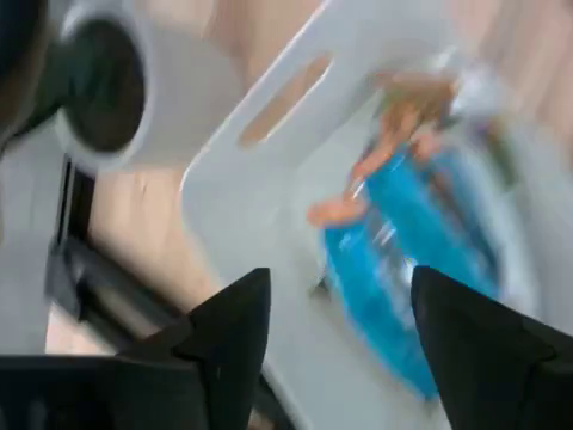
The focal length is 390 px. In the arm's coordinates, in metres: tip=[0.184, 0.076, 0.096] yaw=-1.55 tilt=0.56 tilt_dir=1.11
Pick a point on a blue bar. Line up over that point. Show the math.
Blue bar: at (405, 246)
Where the gripper would land: (411, 246)
Gap right in the picture ≈ -0.003 m
Gap up in the picture ≈ 0.000 m
Picture right, in the arm's axes = (cos(yaw), sin(yaw)) = (cos(-1.55), sin(-1.55)) = (0.021, -1.000)
Picture up, in the arm's axes = (-sin(yaw), cos(yaw)) = (1.000, 0.021)
Move = gap right × picture right + gap up × picture up = -0.003 × (0.021, -1.000) + 0.000 × (1.000, 0.021) = (0.000, 0.003) m
Target = tip + move = (0.184, 0.076) + (0.000, 0.003) = (0.184, 0.079) m
Length of the move = √(0.000² + 0.003²) = 0.003 m
Lined up already (within 0.02 m)? 0.003 < 0.02, so yes
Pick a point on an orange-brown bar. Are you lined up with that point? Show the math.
Orange-brown bar: at (394, 131)
Where the gripper would land: (411, 246)
Gap right in the picture ≈ -0.011 m
Gap up in the picture ≈ 0.052 m
Picture right, in the arm's axes = (cos(yaw), sin(yaw)) = (cos(-1.55), sin(-1.55)) = (0.021, -1.000)
Picture up, in the arm's axes = (-sin(yaw), cos(yaw)) = (1.000, 0.021)
Move = gap right × picture right + gap up × picture up = -0.011 × (0.021, -1.000) + 0.052 × (1.000, 0.021) = (0.052, 0.012) m
Target = tip + move = (0.184, 0.076) + (0.052, 0.012) = (0.236, 0.088) m
Length of the move = √(0.052² + 0.012²) = 0.053 m
Lined up (within 0.02 m)? 0.053 ≥ 0.02, so no
